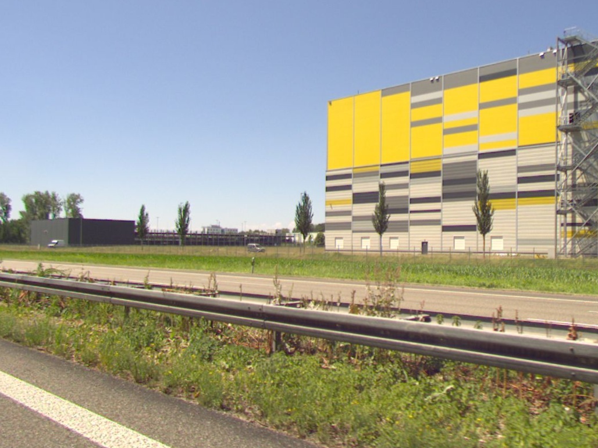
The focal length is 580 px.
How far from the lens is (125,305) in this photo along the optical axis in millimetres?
9504

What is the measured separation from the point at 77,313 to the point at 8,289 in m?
4.48

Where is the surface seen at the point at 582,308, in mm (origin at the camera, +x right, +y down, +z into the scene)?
(7927, 2292, 15516)

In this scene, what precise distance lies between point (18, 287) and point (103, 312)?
257 centimetres

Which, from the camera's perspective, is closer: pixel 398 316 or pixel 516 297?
pixel 398 316

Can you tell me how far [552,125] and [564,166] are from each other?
7786 millimetres

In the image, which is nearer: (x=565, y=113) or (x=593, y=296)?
(x=593, y=296)

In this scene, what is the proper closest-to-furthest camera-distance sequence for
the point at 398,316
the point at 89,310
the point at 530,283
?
the point at 89,310 < the point at 398,316 < the point at 530,283

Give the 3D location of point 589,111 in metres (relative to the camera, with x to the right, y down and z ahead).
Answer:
(38.41, -14.45, 73.43)

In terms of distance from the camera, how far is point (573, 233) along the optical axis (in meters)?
74.2

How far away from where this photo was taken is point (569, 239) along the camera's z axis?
74624 mm

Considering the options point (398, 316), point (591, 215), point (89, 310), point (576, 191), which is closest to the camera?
point (89, 310)

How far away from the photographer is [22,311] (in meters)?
11.8

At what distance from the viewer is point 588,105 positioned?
73.6 meters

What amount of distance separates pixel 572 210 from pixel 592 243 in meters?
5.01

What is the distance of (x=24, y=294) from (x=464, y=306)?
11115mm

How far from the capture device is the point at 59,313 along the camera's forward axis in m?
11.4

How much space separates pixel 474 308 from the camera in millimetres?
14380

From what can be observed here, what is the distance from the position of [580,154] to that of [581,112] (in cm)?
551

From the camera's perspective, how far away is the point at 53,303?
468 inches

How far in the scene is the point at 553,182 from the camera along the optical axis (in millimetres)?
76577

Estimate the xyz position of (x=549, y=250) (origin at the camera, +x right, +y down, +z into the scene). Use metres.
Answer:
(29.55, 3.03, 65.67)

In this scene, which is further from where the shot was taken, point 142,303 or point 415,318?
point 415,318
